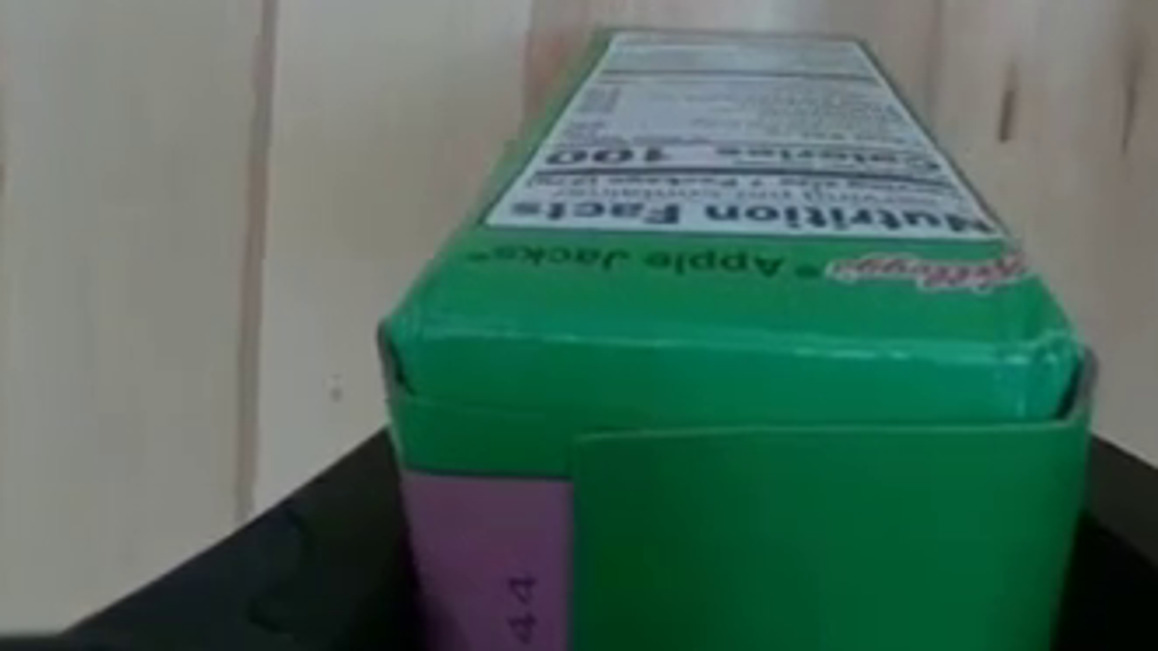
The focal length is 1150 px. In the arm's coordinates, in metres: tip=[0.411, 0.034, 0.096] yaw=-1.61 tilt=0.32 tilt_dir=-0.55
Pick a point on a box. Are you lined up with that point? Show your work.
Box: at (736, 372)
Going straight down, the gripper lands at: (719, 420)
Gap right in the picture: about -0.011 m
Gap up in the picture: about 0.015 m
Picture right, in the arm's axes = (cos(yaw), sin(yaw)) = (cos(-1.61), sin(-1.61)) = (-0.039, -0.999)
Picture up, in the arm's axes = (-sin(yaw), cos(yaw)) = (0.999, -0.039)
Move = gap right * picture right + gap up * picture up = -0.011 * (-0.039, -0.999) + 0.015 * (0.999, -0.039) = (0.015, 0.010) m
Goal = tip + move = (0.411, 0.034) + (0.015, 0.010) = (0.426, 0.044) m
Distance to move = sqrt(0.015^2 + 0.010^2) = 0.018 m
Lined up (within 0.02 m)? 0.018 < 0.02, so yes
